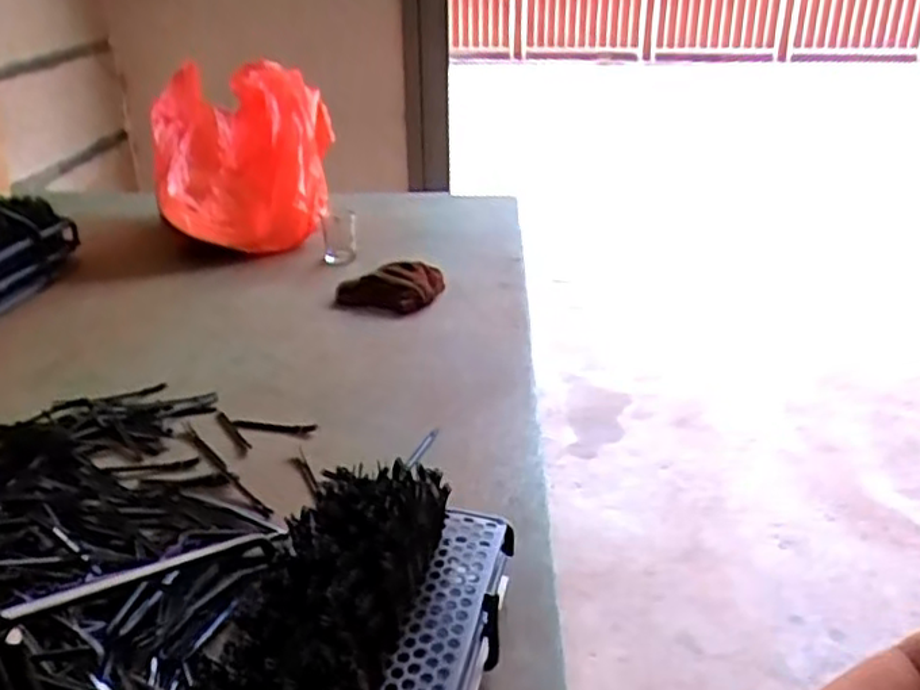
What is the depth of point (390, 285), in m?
1.06
